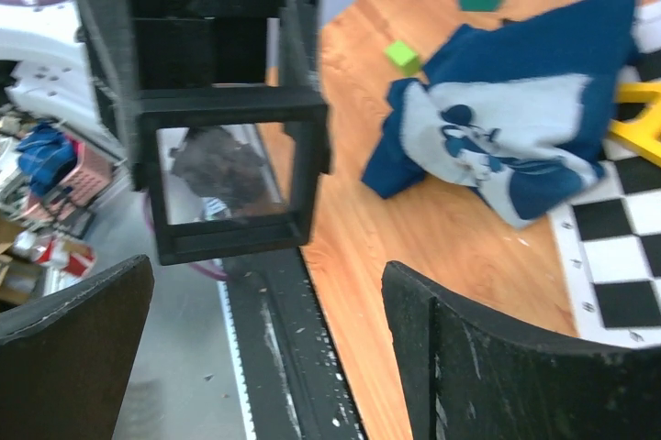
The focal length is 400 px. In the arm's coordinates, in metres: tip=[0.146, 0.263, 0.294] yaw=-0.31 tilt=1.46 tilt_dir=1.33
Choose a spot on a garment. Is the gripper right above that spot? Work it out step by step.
Garment: at (511, 137)
Spot straight below the gripper: (445, 380)
Error right in the picture ≈ 0.113 m
Error up in the picture ≈ 0.184 m
Picture right, in the arm's axes = (cos(yaw), sin(yaw)) = (cos(-0.31), sin(-0.31)) = (0.952, -0.305)
Picture up, in the arm's axes = (-sin(yaw), cos(yaw)) = (0.305, 0.952)
Move = error right × picture right + error up × picture up = 0.113 × (0.952, -0.305) + 0.184 × (0.305, 0.952) = (0.164, 0.141) m
Goal = tip + move = (0.146, 0.263) + (0.164, 0.141) = (0.310, 0.404) m
Length of the move = √(0.164² + 0.141²) = 0.216 m
Lined up (within 0.02 m)? 0.216 ≥ 0.02, so no
